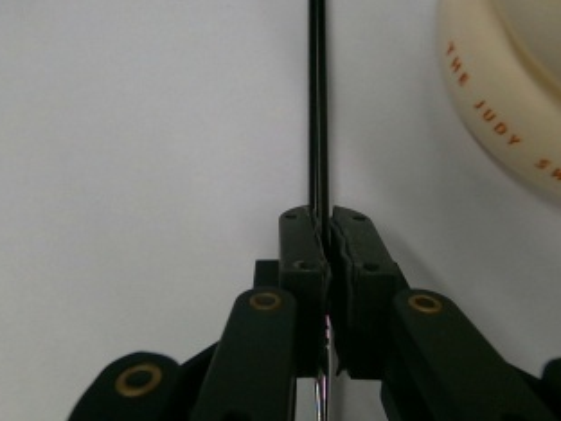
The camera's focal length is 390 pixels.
Looking at this photo, what's the depth of the white table located at x=81, y=128, in cm? Number only.
13.1
Looking from the camera, how much further away is the thin black rod located at x=317, y=92 than the point at x=369, y=321, in cm? Number only.
4.8
The point at x=4, y=161 is how far from the camera, in cm? Number only.
13.1
How far does the point at x=268, y=56 sit from the point at x=4, y=161, in cm? Number only.
9.6
Which is nearer to us in this shot, the point at x=35, y=184 or the point at x=356, y=303?
point at x=356, y=303
Kindly provide the distance between the thin black rod located at x=317, y=92 and the white table located at x=81, y=128. Report lengths in cm. Number only.
7.9
